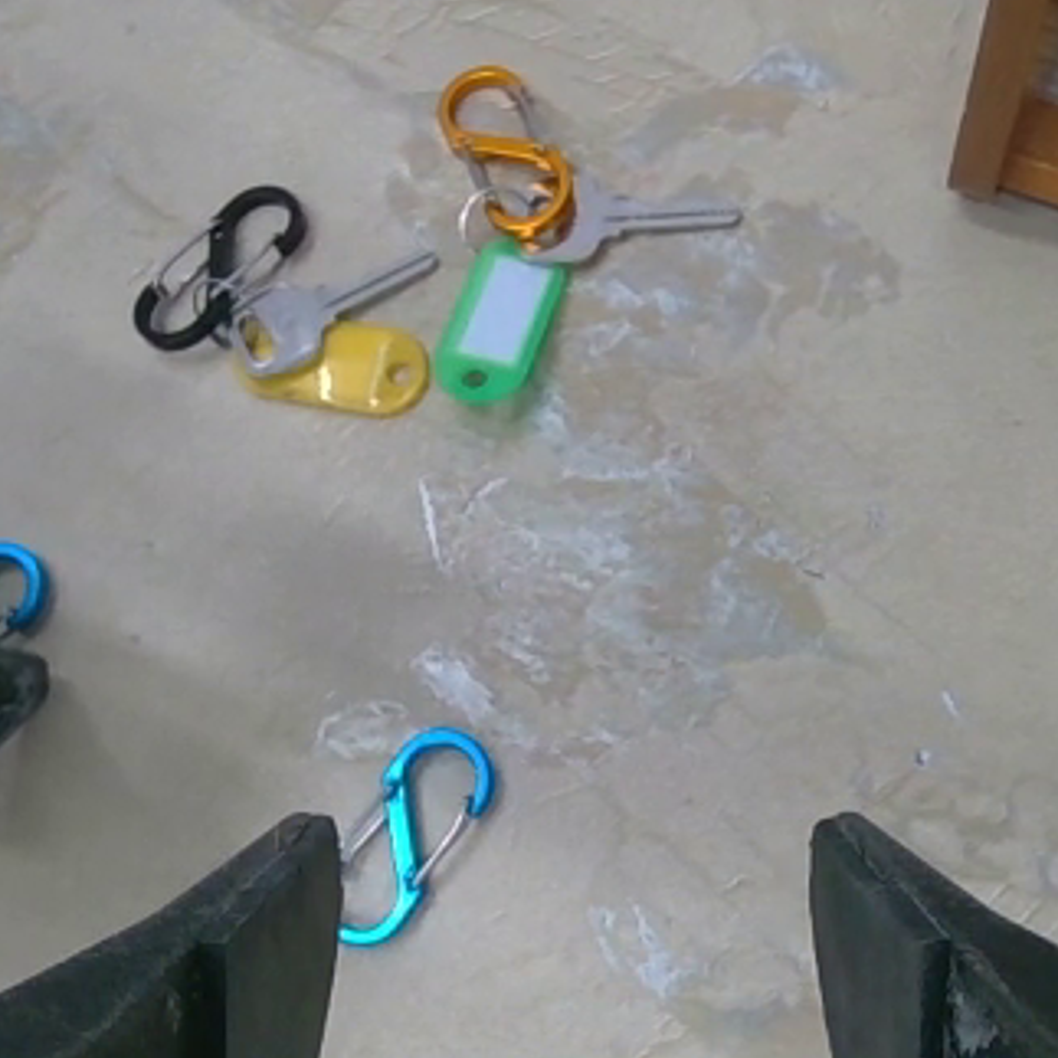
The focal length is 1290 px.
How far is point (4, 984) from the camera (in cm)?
28.9
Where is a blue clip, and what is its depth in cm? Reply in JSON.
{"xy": [397, 810], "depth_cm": 28.1}
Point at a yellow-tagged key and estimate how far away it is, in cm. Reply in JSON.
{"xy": [375, 368], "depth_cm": 30.6}
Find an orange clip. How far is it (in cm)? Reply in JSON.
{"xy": [483, 149], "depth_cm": 31.0}
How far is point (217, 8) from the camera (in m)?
0.335
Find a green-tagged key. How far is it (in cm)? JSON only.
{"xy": [489, 345], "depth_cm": 29.5}
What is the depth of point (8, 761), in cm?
30.0
